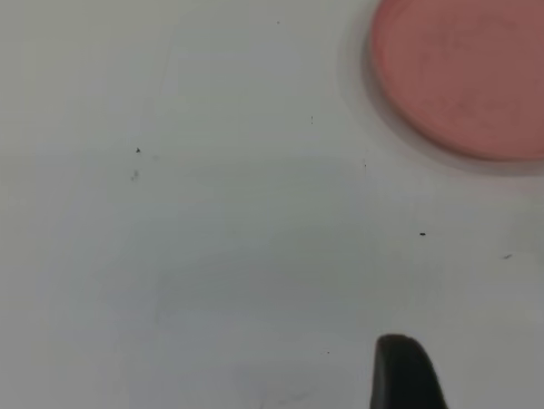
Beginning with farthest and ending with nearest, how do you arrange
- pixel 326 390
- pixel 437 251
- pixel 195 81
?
pixel 195 81, pixel 437 251, pixel 326 390

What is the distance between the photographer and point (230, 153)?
48.9 centimetres

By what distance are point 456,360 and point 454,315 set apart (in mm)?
29

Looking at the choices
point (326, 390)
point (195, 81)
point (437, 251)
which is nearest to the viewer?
point (326, 390)

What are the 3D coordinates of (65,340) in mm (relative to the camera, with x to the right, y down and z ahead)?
(-129, 85, 421)

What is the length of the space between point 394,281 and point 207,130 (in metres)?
0.172

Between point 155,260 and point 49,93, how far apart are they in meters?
0.161

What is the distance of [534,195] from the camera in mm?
478

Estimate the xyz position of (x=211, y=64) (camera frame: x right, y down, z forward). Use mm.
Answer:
(-46, -107, 526)

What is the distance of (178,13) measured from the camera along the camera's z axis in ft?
1.798

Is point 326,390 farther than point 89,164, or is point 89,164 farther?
point 89,164

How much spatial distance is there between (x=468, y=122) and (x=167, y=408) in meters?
0.293

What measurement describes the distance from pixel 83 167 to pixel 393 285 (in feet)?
0.749

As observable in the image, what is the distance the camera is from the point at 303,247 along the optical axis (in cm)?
45.5

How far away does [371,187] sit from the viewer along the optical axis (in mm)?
479

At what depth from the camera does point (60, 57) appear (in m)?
0.525

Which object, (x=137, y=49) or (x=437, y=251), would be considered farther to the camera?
(x=137, y=49)

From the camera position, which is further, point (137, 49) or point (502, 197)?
point (137, 49)

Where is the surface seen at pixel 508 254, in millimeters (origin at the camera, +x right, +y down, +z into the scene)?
(157, 33, 456)

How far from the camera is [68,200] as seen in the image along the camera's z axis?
0.467m

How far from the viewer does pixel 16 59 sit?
52.4 centimetres

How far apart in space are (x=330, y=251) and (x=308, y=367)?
3.16 inches

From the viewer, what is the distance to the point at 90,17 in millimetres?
545
